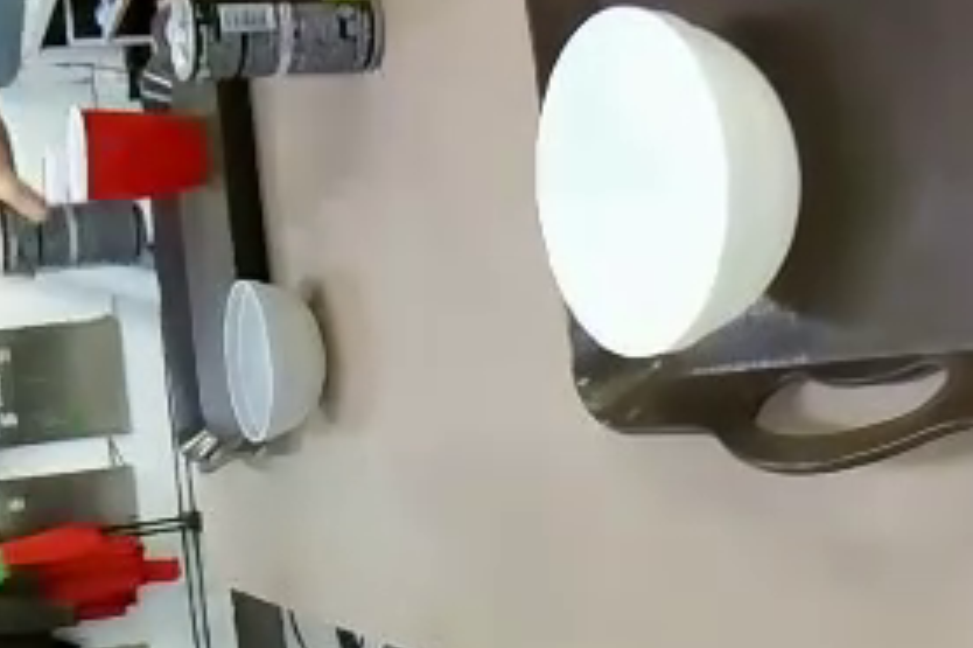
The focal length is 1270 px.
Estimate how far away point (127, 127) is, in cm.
103.7
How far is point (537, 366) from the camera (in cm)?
58.3
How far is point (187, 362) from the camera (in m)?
1.19
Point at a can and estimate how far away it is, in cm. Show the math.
Pixel: (229, 33)
Edge pixels: (166, 36), (383, 36)
Size in the image = 383 - 166 = 217 px
True size ≈ 12.4 cm
Depth = focal length · true size / size in the image = 1270 · 12.4 / 217 = 72.6 cm
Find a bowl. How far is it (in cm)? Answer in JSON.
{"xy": [663, 138], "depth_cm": 36.8}
